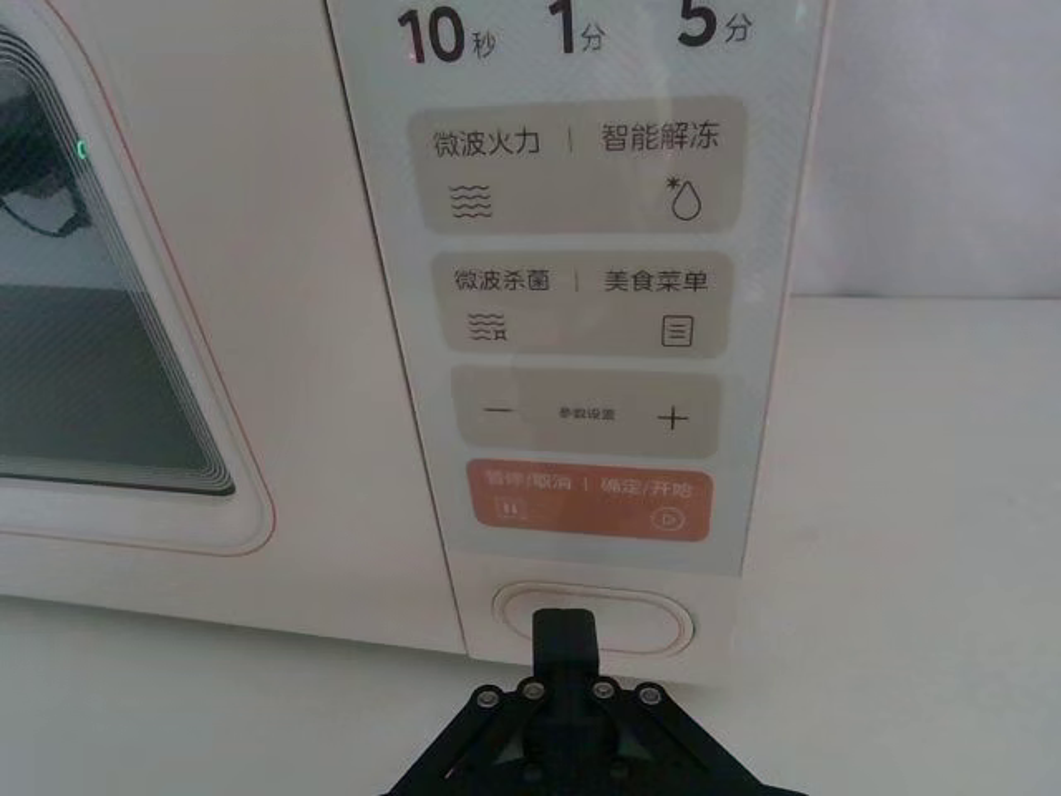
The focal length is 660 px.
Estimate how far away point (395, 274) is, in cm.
13.5
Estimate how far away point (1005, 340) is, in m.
0.37
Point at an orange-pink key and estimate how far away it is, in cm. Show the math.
Location: (595, 501)
Opposite edges: (471, 493), (711, 507)
Apparent span = sqrt((711 - 471)^2 + (507 - 493)^2) = 240 px
True span ≈ 5.9 cm
Distance = focal length * true span / apparent span = 660 * 5.9 / 240 = 16.2 cm
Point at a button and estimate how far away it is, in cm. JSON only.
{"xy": [639, 626], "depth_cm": 18.6}
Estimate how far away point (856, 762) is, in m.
0.19
